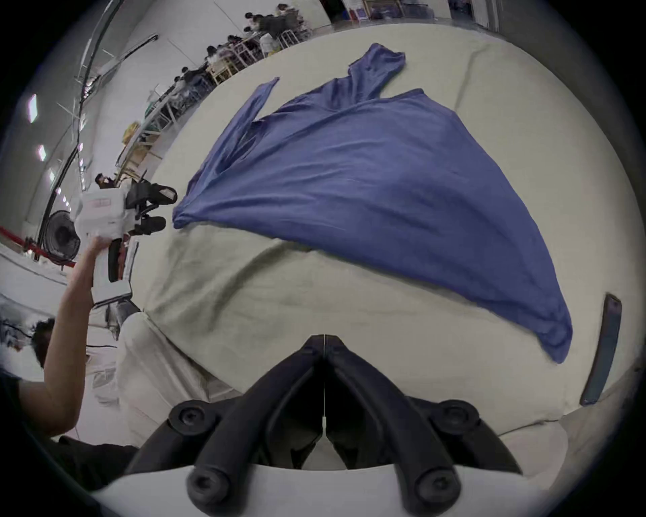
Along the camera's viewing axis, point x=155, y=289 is 13.3 in out.
